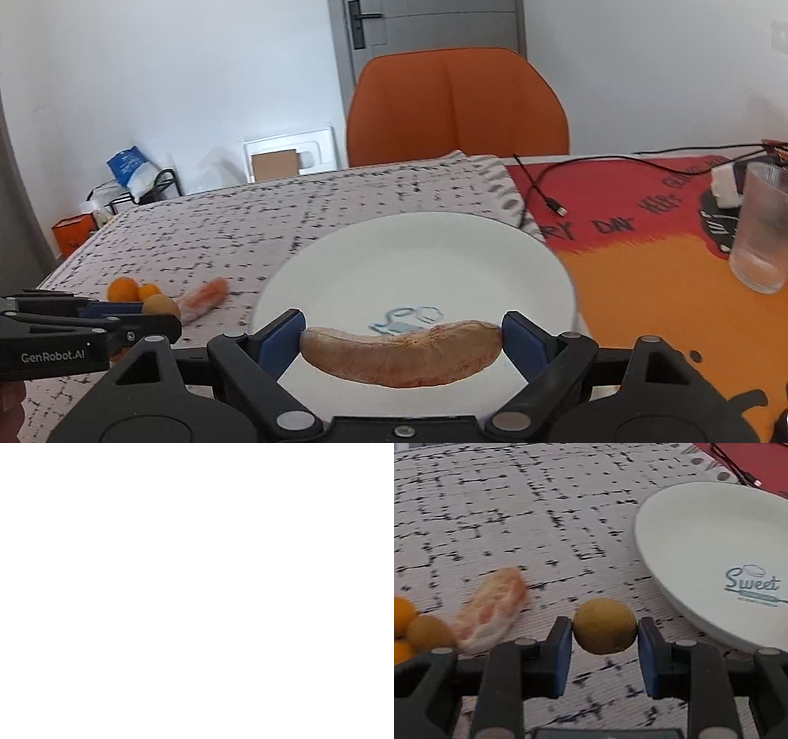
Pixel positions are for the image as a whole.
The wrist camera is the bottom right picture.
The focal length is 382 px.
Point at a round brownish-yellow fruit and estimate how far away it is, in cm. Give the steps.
Location: (605, 625)
Edge pixels: (603, 597), (606, 654)
Size in the image = sqrt((606 - 603)^2 + (654 - 597)^2) = 57 px
True size: about 2.3 cm
Depth = focal length * true size / size in the image = 382 * 2.3 / 57 = 15.4 cm
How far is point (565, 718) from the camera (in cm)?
18.1
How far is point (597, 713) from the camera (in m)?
0.185
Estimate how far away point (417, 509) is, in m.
0.313
